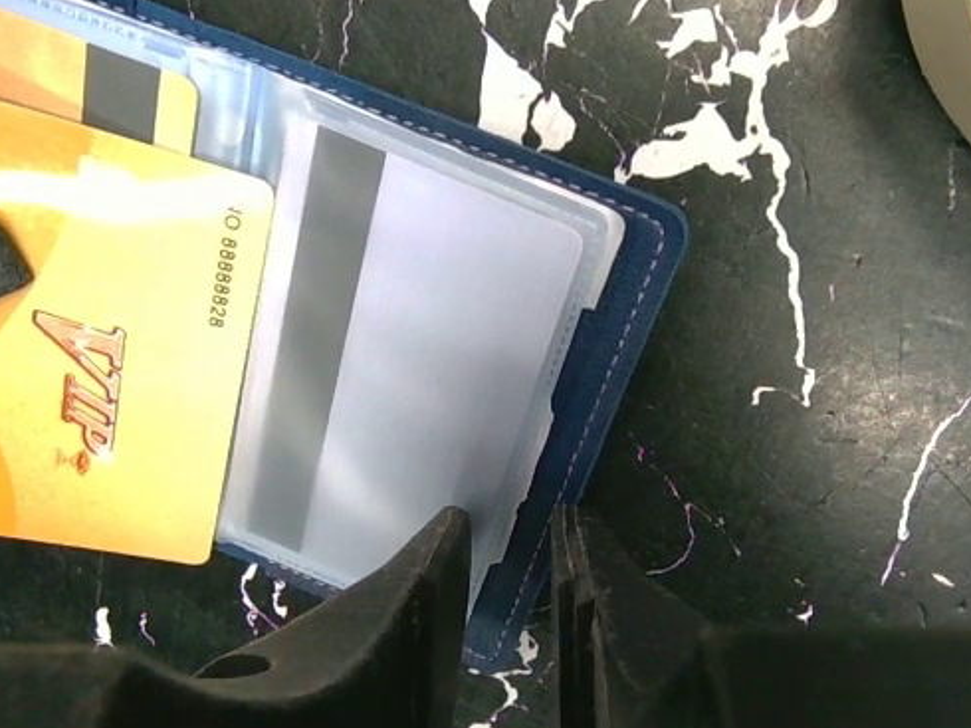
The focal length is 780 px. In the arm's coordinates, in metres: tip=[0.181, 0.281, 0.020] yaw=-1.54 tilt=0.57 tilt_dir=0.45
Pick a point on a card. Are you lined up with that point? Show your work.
Card: pixel (82, 395)
Spot straight below the gripper: (512, 515)
Offset right in the picture ~ -0.081 m
Offset up in the picture ~ 0.022 m
Picture right, in the arm's axes = (cos(yaw), sin(yaw)) = (cos(-1.54), sin(-1.54)) = (0.031, -1.000)
Picture up, in the arm's axes = (-sin(yaw), cos(yaw)) = (1.000, 0.031)
Move = offset right * picture right + offset up * picture up = -0.081 * (0.031, -1.000) + 0.022 * (1.000, 0.031) = (0.019, 0.082) m
New position = tip + move = (0.181, 0.281) + (0.019, 0.082) = (0.200, 0.363) m
Distance to move = sqrt(0.019**2 + 0.082**2) = 0.084 m
Lined up (within 0.02 m)? 0.084 >= 0.02, so no
